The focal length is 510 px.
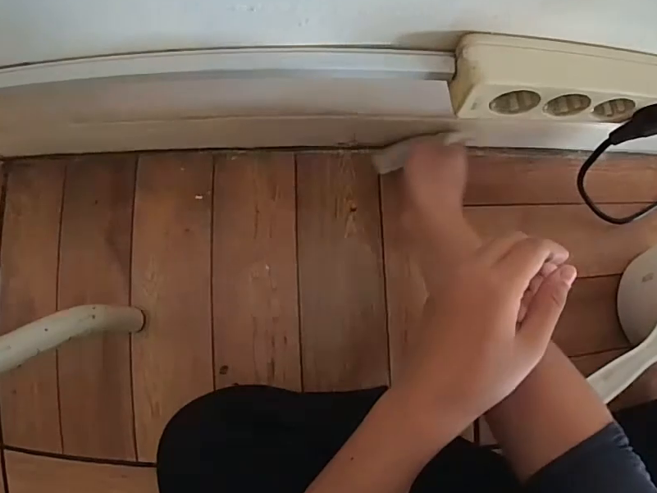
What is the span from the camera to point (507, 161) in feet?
1.66

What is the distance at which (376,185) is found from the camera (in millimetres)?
500

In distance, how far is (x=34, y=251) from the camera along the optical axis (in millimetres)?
462

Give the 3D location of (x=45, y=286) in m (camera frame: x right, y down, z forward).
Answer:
(-0.288, 0.044, 0.456)

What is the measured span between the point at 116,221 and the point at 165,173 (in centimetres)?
7.0

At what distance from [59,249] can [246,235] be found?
19.8 centimetres

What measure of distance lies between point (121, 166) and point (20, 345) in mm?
243

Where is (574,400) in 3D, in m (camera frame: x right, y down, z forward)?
(0.157, 0.102, 0.289)

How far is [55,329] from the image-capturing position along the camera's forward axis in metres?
0.31

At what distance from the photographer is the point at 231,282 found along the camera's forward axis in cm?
47.7

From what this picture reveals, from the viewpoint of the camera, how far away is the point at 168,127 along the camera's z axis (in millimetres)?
450

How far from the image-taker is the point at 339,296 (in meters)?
0.48

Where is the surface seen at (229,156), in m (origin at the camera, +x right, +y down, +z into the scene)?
(-0.099, -0.089, 0.494)

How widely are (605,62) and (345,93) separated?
0.21 metres

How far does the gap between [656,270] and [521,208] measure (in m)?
0.16

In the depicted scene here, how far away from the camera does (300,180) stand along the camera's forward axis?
0.50m

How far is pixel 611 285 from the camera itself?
0.49 meters
